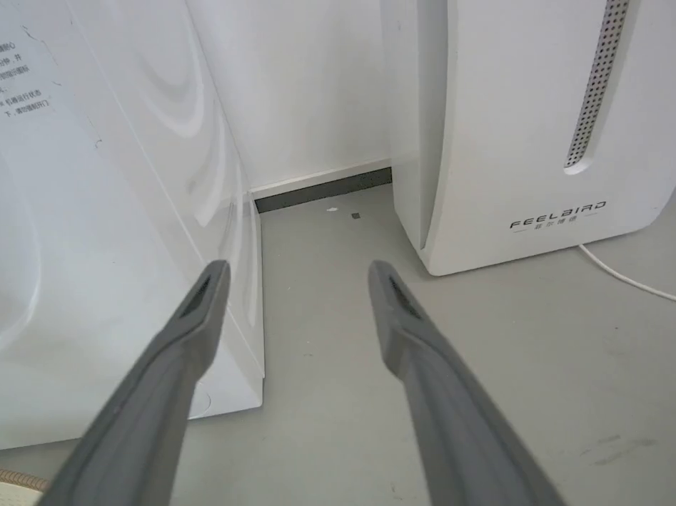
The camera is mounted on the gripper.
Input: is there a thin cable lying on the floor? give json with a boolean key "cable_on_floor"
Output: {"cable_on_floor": true}
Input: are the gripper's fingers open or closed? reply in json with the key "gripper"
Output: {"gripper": "open"}
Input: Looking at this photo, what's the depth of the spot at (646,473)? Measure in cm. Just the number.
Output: 38.6
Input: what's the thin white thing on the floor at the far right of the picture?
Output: a white cable
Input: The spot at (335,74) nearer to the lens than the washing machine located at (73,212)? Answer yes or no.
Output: No.
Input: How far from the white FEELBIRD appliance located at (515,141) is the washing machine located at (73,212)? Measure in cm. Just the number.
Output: 47.7
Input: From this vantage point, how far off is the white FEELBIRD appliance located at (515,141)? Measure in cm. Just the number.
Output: 45.3
